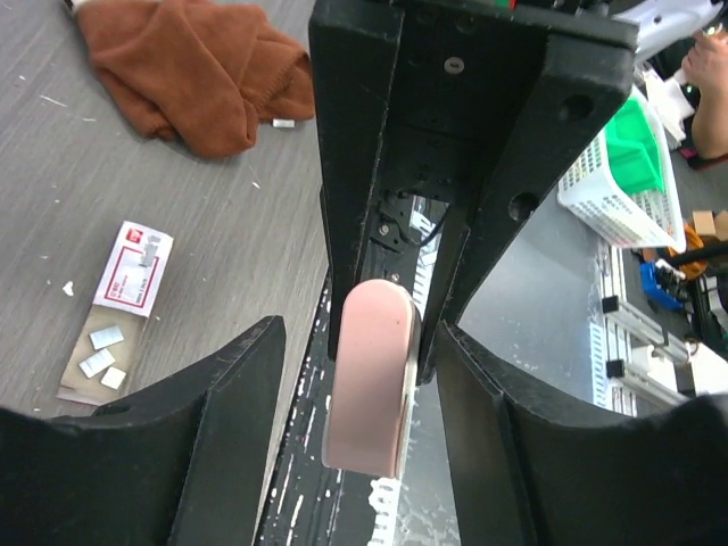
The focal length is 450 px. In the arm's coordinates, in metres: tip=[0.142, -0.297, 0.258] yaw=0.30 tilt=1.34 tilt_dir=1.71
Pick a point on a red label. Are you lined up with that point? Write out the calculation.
Red label: at (134, 267)
Where the gripper would land if lowered straight down: (357, 325)
Gap right in the image ≈ -0.054 m
Gap up in the image ≈ 0.094 m
Image right, in the arm's axes = (cos(yaw), sin(yaw)) = (cos(0.30), sin(0.30)) = (0.955, 0.296)
Image up, in the arm's axes = (-sin(yaw), cos(yaw)) = (-0.296, 0.955)
Move = gap right × image right + gap up × image up = -0.054 × (0.955, 0.296) + 0.094 × (-0.296, 0.955) = (-0.079, 0.074) m
Goal = tip + move = (0.142, -0.297) + (-0.079, 0.074) = (0.063, -0.223) m
Length of the move = √((-0.079)² + 0.074²) = 0.108 m
Lined up (within 0.02 m)? 0.108 ≥ 0.02, so no
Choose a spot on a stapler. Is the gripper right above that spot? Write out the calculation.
Stapler: at (370, 375)
Where the gripper would land if lowered straight down: (357, 325)
Gap right in the image ≈ 0.000 m
Gap up in the image ≈ -0.018 m
Image right, in the arm's axes = (cos(yaw), sin(yaw)) = (cos(0.30), sin(0.30)) = (0.955, 0.296)
Image up, in the arm's axes = (-sin(yaw), cos(yaw)) = (-0.296, 0.955)
Move = gap right × image right + gap up × image up = 0.000 × (0.955, 0.296) + (-0.018) × (-0.296, 0.955) = (0.005, -0.017) m
Goal = tip + move = (0.142, -0.297) + (0.005, -0.017) = (0.147, -0.314) m
Length of the move = √(0.005² + (-0.017)²) = 0.018 m
Lined up (within 0.02 m)? 0.018 < 0.02, so yes
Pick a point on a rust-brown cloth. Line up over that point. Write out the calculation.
Rust-brown cloth: at (193, 68)
Where the gripper would land if lowered straight down: (357, 325)
Gap right in the image ≈ -0.047 m
Gap up in the image ≈ 0.263 m
Image right, in the arm's axes = (cos(yaw), sin(yaw)) = (cos(0.30), sin(0.30)) = (0.955, 0.296)
Image up, in the arm's axes = (-sin(yaw), cos(yaw)) = (-0.296, 0.955)
Move = gap right × image right + gap up × image up = -0.047 × (0.955, 0.296) + 0.263 × (-0.296, 0.955) = (-0.123, 0.237) m
Goal = tip + move = (0.142, -0.297) + (-0.123, 0.237) = (0.019, -0.060) m
Length of the move = √((-0.123)² + 0.237²) = 0.267 m
Lined up already (within 0.02 m)? 0.267 ≥ 0.02, so no
